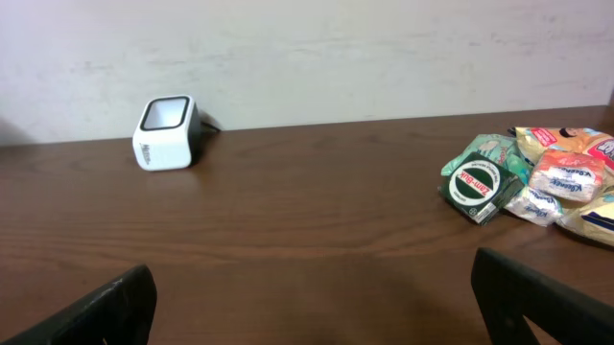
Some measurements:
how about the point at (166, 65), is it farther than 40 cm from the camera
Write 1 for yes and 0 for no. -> 1
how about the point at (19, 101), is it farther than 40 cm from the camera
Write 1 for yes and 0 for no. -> 1
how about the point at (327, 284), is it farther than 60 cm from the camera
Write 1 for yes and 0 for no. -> 0
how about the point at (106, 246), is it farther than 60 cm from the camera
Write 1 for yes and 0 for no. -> 0
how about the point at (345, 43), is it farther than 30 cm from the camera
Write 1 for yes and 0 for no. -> 1
